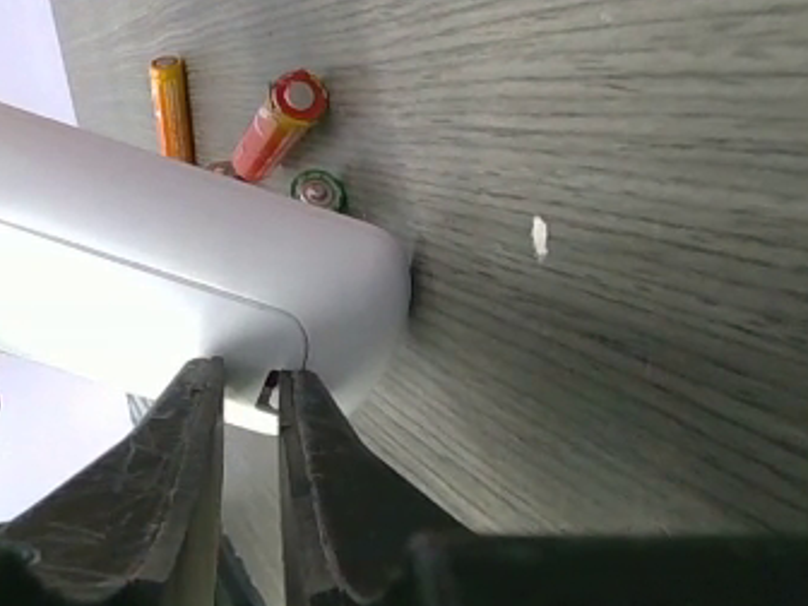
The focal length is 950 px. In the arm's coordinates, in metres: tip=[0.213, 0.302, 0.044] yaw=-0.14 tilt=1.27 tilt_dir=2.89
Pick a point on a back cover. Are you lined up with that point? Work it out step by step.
Back cover: pixel (70, 294)
Where the gripper would land if lowered straight down: (348, 361)
Offset right in the picture ≈ -0.016 m
Offset up in the picture ≈ 0.012 m
Picture right, in the arm's axes = (cos(yaw), sin(yaw)) = (cos(-0.14), sin(-0.14)) = (0.990, -0.140)
Picture up, in the arm's axes = (-sin(yaw), cos(yaw)) = (0.140, 0.990)
Move = offset right × picture right + offset up × picture up = -0.016 × (0.990, -0.140) + 0.012 × (0.140, 0.990) = (-0.014, 0.014) m
New position = tip + move = (0.213, 0.302) + (-0.014, 0.014) = (0.199, 0.316) m
Distance to move = √((-0.014)² + 0.014²) = 0.01980 m
Lined up (within 0.02 m)? 0.01980 < 0.02, so yes
